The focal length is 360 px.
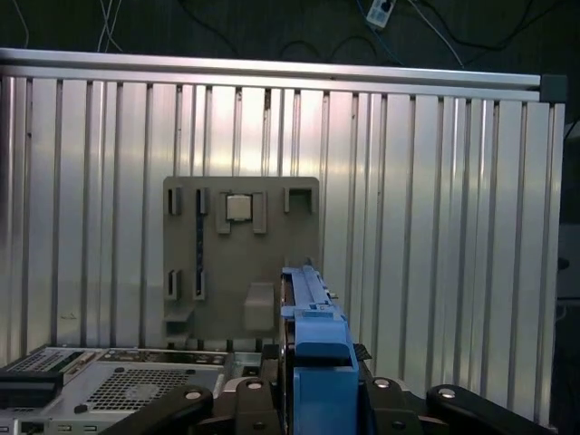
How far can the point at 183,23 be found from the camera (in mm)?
1309

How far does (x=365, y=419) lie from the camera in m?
0.11

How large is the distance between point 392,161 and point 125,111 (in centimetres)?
37.0

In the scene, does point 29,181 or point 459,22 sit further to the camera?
point 459,22

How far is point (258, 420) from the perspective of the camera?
9.2 cm

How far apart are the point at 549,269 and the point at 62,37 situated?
1627 mm

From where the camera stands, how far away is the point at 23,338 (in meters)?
0.48

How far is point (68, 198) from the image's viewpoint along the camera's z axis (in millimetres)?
479

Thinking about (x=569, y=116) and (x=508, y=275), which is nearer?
(x=508, y=275)

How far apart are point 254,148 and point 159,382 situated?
12.09 inches

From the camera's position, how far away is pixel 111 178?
48.1cm

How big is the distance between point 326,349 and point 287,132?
0.41 meters

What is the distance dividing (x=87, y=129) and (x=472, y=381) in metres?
0.64

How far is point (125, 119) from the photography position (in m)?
0.48

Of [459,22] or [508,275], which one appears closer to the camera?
[508,275]

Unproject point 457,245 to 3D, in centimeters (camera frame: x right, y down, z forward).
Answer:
(23.5, 3.1, 49.8)

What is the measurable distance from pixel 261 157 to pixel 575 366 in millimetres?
1541

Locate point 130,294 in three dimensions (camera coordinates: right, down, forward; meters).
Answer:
(-0.215, 0.097, 0.484)

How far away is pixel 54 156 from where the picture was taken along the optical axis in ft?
1.57

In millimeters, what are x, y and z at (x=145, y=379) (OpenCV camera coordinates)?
(-157, 171, 390)

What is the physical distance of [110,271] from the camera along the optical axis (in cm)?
48.3
